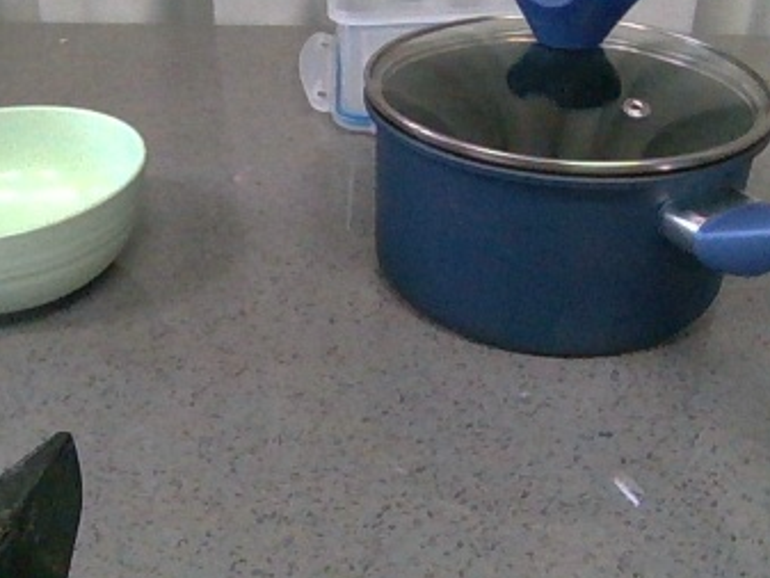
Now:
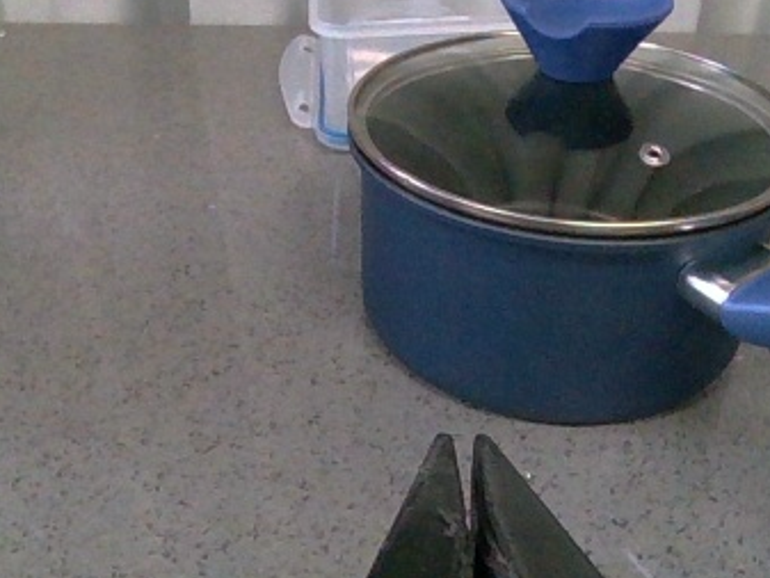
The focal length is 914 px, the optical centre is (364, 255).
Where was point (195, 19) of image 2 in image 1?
[219, 19]
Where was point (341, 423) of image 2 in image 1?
[356, 354]
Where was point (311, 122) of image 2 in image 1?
[329, 106]
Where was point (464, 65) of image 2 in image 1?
[471, 44]
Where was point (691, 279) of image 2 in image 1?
[668, 216]
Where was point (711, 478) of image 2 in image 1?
[689, 400]
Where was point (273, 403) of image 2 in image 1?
[294, 337]
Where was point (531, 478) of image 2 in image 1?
[527, 398]
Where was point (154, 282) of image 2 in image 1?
[185, 240]
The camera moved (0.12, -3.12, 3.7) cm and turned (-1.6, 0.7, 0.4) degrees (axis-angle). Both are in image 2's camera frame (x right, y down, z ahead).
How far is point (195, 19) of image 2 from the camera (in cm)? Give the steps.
Same point in image 1: (219, 19)
Lens distortion: small
With the camera's turn undone = (219, 19) rotated by (1.6, -0.7, -0.4) degrees = (205, -8)
Shift in y = -8 − 19 = -27 px
Pixels from centre = -8 − 255 = -263 px
Depth = (focal length × move down − pixels from centre × move ahead) ÷ shift = (914 × (-3.12) − (-263) × 3.7) ÷ (-27) = (-2851.68 − (-973.1)) ÷ (-27) = -1878.58 ÷ (-27) = 69.6 cm
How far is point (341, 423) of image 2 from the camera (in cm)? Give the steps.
Same point in image 1: (356, 354)
Lens distortion: small
With the camera's turn undone = (356, 354) rotated by (1.6, -0.7, -0.4) degrees = (345, 328)
Shift in y = 328 − 423 = -95 px
Pixels from centre = 328 − 255 = 73 px
Depth = (focal length × move down − pixels from centre × move ahead) ÷ shift = (914 × (-3.12) − 73 × 3.7) ÷ (-95) = (-2851.68 − 270.1) ÷ (-95) = -3121.78 ÷ (-95) = 32.9 cm
